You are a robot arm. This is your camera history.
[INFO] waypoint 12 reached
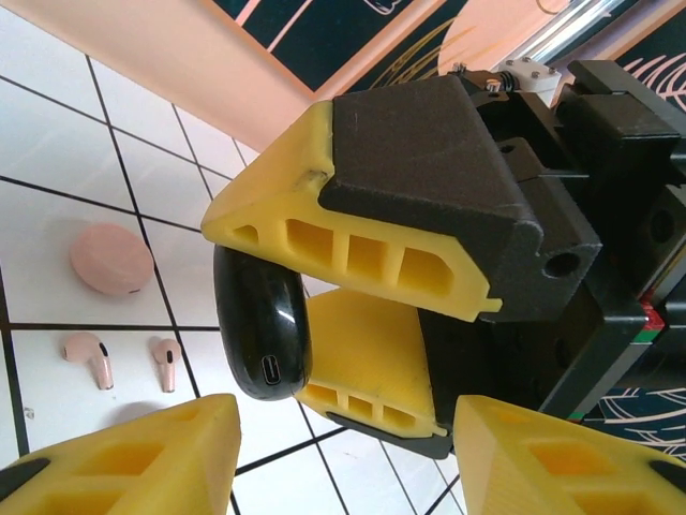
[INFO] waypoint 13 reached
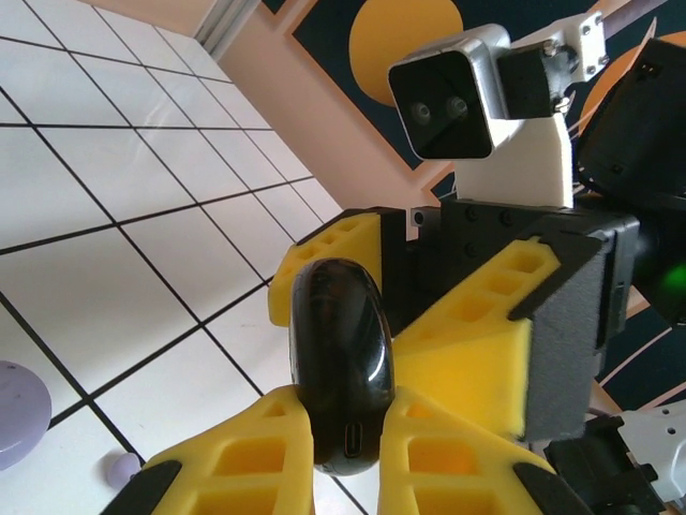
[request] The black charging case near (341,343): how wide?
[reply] 2.1 centimeters
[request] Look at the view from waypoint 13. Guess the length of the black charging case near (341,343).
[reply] 4.5 centimeters
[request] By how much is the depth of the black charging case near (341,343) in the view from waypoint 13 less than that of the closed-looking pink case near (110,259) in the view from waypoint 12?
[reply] 17.4 centimeters
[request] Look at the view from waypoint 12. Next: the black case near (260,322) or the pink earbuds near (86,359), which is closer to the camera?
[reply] the black case
